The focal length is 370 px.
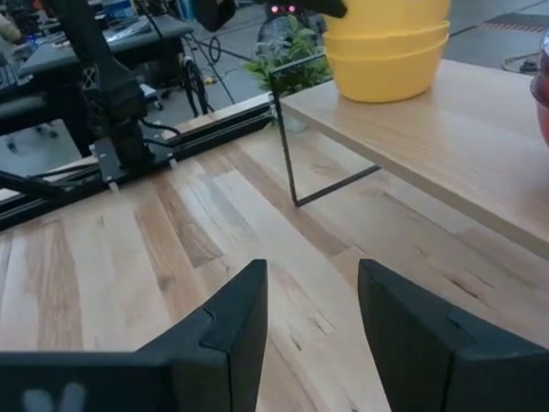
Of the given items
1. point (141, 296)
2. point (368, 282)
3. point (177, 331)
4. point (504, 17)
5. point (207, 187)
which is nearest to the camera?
point (177, 331)

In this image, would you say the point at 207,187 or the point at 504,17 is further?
the point at 504,17

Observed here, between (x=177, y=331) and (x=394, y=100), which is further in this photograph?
(x=394, y=100)

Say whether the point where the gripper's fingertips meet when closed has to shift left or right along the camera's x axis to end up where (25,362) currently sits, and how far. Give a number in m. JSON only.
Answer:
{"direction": "left", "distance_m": 0.036}

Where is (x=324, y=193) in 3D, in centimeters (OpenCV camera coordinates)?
(6.9, -1.6, 51.3)

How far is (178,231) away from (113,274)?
96 millimetres

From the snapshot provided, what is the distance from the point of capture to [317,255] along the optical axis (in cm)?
42.0

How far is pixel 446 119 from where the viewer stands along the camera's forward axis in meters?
0.313

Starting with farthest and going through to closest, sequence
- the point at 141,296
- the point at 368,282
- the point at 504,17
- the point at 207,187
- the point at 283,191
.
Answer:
the point at 504,17
the point at 207,187
the point at 283,191
the point at 141,296
the point at 368,282

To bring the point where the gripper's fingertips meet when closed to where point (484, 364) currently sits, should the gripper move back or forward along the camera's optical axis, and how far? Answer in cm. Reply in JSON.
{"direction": "back", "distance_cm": 5.8}

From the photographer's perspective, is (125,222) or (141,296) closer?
(141,296)

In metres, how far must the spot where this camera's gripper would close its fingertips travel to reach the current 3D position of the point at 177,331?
0.052

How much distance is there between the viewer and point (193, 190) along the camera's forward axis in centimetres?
58.5

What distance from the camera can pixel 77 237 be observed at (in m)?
0.539

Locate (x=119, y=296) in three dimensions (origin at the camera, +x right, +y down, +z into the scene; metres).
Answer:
(-0.177, 0.104, 0.424)

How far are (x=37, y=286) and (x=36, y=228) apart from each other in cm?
15.5

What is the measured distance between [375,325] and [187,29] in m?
1.183

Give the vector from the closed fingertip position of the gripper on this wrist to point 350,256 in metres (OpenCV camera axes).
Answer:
(0.072, 0.037, 0.299)

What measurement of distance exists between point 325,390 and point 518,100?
295 mm

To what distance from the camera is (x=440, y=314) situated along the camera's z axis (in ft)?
0.232

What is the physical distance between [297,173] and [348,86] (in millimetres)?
211

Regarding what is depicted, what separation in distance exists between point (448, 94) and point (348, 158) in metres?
0.234

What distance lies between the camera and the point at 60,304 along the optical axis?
1.410ft

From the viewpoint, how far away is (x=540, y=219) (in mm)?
202

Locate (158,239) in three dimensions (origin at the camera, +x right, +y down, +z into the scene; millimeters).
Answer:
(-155, 45, 498)

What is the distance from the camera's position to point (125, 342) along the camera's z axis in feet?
1.212

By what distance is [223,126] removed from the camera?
0.739 m
